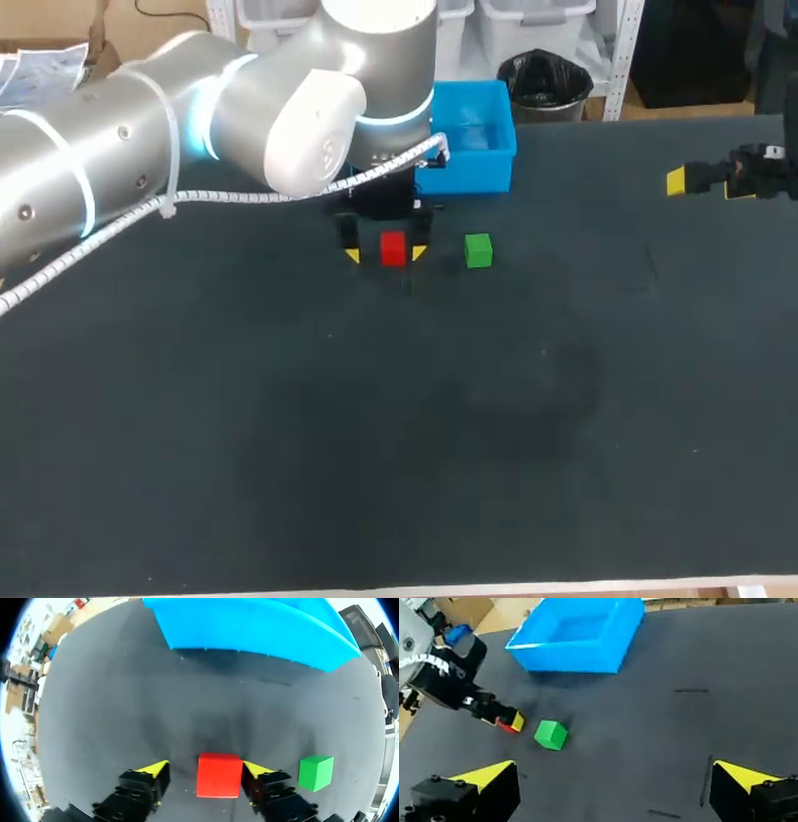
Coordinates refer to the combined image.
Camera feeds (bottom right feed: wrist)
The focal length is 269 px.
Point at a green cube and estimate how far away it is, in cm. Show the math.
Location: (550, 737)
Endpoints: (537, 728), (565, 742)
Apparent span = √((565 − 537)² + (742 − 728)²) = 31 px
Physical span ≈ 4.2 cm
Depth = focal length × physical span ÷ apparent span = 269 × 4.2 ÷ 31 = 36.4 cm
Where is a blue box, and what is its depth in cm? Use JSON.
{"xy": [579, 647], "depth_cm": 39.0}
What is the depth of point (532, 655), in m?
0.46
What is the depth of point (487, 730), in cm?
44.7
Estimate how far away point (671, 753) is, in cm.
29.3
